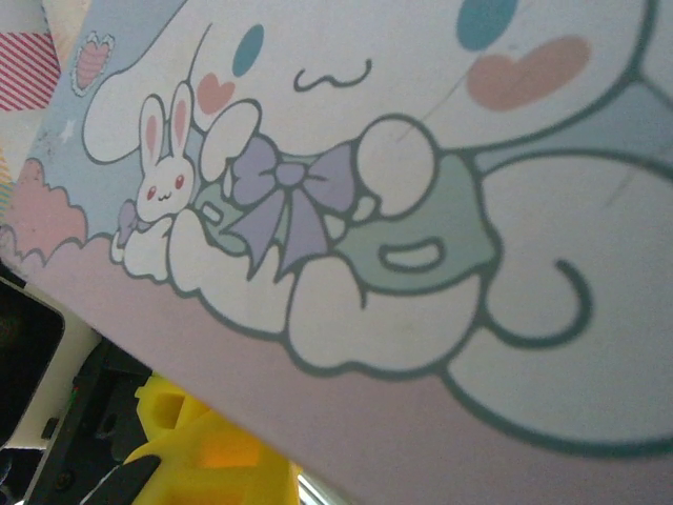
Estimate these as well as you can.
camera range to point column 28, row 312:
12.1 cm.
distance from camera to point column 162, row 391:
13.3 cm.
point column 216, row 432 camera range:
7.0 cm.
point column 29, row 288 depth estimate:
12.4 cm.
